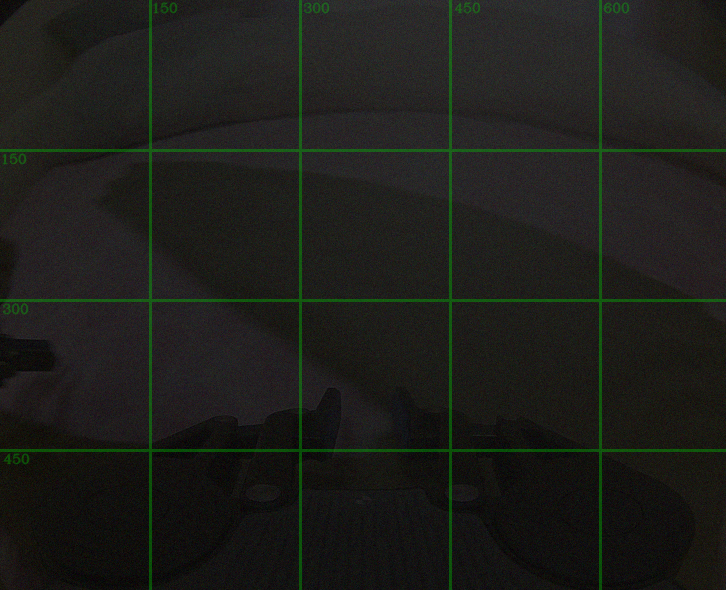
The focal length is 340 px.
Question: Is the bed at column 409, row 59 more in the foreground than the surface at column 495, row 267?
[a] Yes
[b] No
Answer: [b] No

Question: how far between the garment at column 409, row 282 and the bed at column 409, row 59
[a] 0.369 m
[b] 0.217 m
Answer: [a] 0.369 m

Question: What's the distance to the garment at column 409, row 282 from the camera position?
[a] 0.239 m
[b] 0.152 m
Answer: [a] 0.239 m

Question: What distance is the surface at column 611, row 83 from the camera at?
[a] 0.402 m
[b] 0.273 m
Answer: [b] 0.273 m

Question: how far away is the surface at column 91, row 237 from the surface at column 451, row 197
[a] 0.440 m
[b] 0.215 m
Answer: [a] 0.440 m

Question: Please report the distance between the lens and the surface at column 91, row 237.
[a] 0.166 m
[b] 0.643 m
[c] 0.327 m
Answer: [c] 0.327 m

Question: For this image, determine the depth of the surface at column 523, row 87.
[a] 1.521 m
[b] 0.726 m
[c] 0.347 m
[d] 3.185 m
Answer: [c] 0.347 m

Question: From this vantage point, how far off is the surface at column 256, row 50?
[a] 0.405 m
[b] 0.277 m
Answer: [a] 0.405 m

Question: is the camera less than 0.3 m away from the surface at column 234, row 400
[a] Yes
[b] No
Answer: [a] Yes

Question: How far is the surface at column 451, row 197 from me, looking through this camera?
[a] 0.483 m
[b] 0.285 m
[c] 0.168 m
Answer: [b] 0.285 m

